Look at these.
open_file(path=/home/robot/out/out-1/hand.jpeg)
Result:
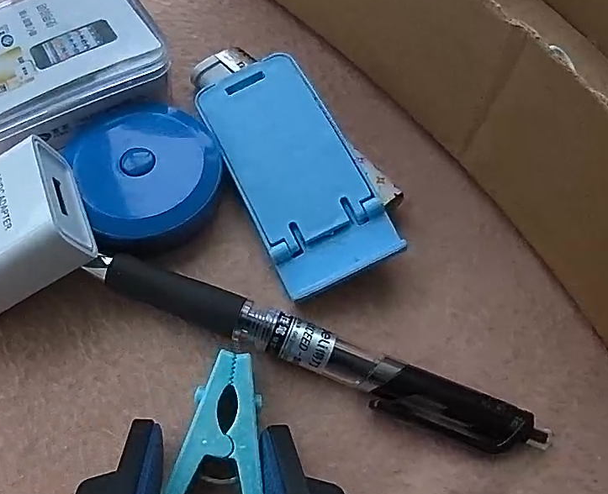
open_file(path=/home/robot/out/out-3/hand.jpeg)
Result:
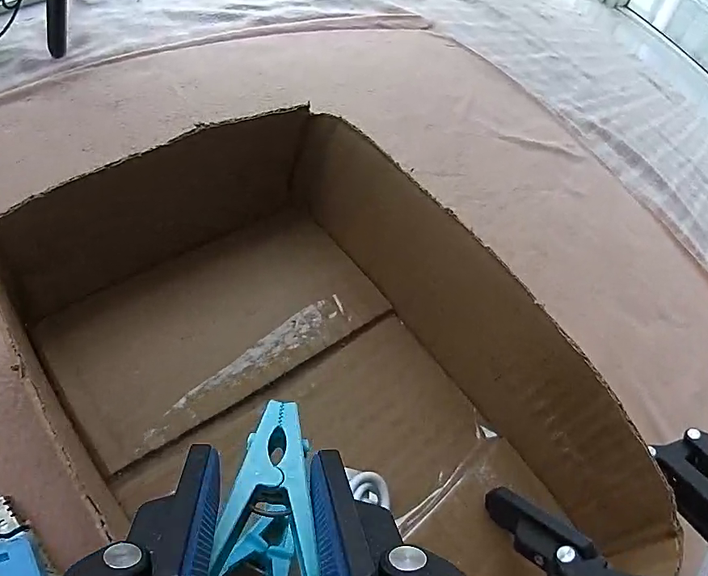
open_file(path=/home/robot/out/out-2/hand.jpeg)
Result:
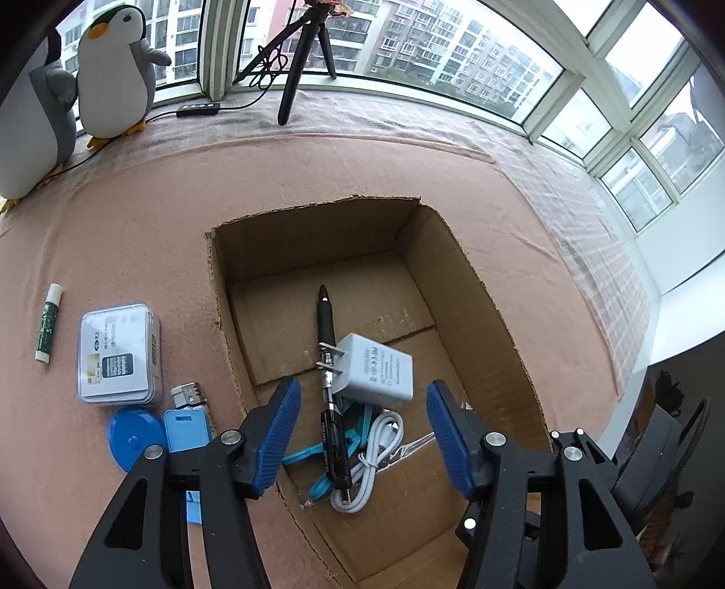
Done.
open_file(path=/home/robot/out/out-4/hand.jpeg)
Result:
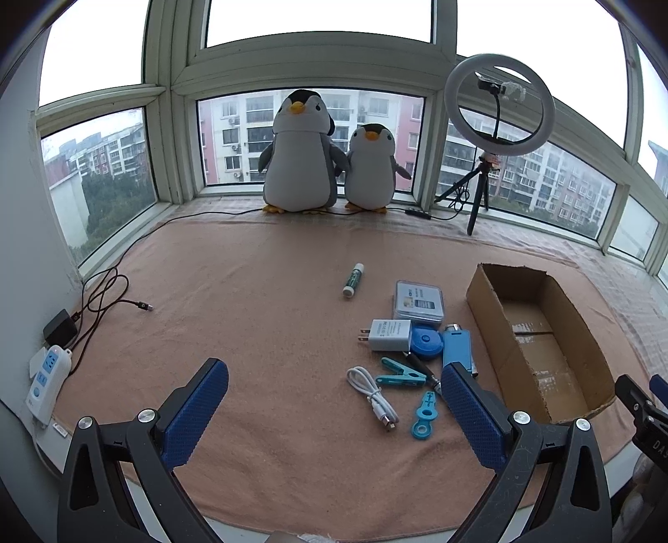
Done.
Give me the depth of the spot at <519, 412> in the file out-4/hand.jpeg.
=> 6.2 centimeters
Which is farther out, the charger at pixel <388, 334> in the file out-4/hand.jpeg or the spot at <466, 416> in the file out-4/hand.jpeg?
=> the charger at pixel <388, 334> in the file out-4/hand.jpeg
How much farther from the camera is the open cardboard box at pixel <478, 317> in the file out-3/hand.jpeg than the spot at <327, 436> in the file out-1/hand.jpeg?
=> 8.7 centimeters
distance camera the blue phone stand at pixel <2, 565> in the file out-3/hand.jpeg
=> 11.9 centimeters
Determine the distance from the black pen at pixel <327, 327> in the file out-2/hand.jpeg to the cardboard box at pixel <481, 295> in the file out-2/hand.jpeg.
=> 11.4 centimeters
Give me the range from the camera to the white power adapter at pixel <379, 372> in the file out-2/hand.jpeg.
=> 16.4 centimeters
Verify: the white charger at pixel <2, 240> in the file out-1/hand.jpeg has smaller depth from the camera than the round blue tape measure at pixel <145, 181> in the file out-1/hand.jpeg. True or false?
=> true
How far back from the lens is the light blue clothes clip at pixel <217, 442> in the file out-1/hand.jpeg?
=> 11.1 centimeters
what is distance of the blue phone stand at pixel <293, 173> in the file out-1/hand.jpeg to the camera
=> 15.3 centimeters
